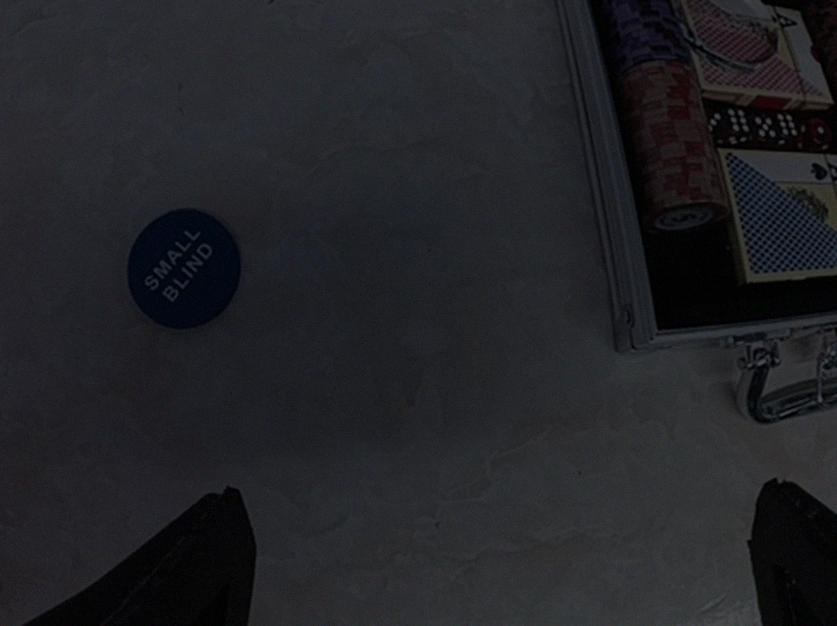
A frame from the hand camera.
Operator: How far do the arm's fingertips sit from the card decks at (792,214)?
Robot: 8.9 inches
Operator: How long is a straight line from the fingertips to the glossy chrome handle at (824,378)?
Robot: 8.5 inches
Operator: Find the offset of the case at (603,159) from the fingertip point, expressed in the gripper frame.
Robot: 1.9 inches to the right; 0.0 inches up; 7.2 inches forward
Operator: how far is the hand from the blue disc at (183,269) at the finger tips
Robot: 7.1 inches
